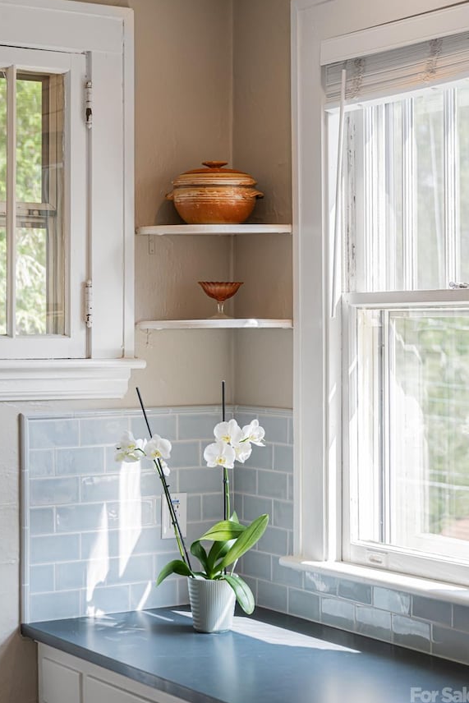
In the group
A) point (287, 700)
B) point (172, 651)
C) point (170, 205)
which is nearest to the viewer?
point (287, 700)

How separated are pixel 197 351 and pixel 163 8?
1.06 meters

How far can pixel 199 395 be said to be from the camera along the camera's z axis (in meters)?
3.15

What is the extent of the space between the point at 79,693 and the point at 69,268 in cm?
118

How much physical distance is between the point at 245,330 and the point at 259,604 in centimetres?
85

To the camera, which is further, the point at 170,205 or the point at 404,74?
the point at 170,205

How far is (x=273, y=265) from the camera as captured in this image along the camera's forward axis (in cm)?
305

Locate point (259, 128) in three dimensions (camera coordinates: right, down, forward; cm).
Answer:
(8, -69, 309)

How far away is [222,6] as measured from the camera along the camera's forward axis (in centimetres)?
318

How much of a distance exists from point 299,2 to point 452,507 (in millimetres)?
1487

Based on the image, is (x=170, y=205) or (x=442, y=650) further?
(x=170, y=205)

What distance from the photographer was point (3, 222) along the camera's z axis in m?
2.83

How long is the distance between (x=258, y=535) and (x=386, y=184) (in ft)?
3.37

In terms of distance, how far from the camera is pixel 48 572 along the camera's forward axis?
2878 mm

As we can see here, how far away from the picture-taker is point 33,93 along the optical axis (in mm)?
2865

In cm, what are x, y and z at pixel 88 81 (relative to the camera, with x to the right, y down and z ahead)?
(-43, -79, 291)

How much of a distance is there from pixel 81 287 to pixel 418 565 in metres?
1.22

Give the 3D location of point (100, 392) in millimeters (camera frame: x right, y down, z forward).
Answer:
(-394, 120, 2952)

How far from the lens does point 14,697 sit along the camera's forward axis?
9.38 feet

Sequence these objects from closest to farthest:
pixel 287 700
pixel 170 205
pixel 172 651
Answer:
pixel 287 700, pixel 172 651, pixel 170 205

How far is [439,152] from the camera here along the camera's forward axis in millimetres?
2549

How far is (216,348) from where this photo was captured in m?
3.20
